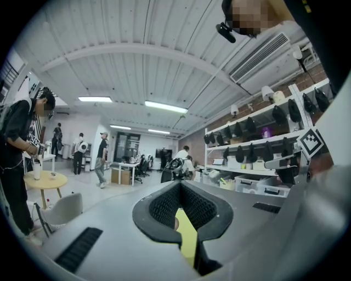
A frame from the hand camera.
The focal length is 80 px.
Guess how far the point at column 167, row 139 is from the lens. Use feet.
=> 17.9 ft
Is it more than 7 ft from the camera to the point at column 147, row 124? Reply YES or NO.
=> YES
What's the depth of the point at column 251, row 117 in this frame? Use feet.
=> 3.3 ft
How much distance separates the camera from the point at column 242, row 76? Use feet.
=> 3.4 ft
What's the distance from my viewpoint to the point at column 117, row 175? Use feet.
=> 7.8 ft
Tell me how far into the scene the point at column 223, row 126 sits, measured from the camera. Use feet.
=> 5.2 ft
